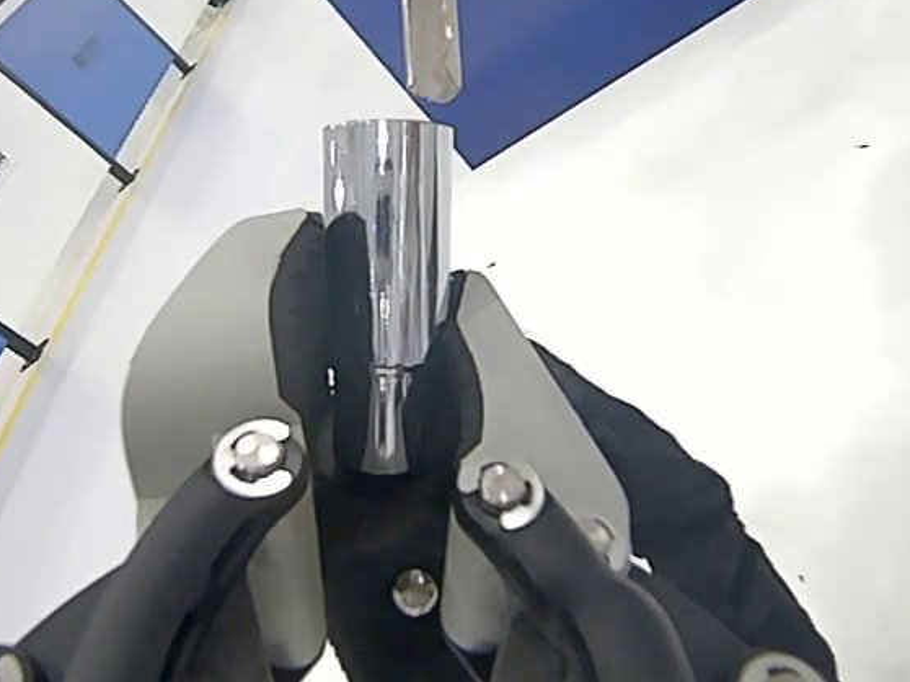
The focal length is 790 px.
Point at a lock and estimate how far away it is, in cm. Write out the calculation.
Position in the image: (384, 203)
Edge pixels: (380, 470), (388, 120)
Apparent size = √((388 - 380)² + (470 - 120)²) = 350 px
Physical size ≈ 5.1 cm
Depth = focal length × physical size / apparent size = 790 × 5.1 / 350 = 11.5 cm
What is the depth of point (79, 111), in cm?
443.8
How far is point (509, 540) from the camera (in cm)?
8.3
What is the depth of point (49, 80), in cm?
434.5
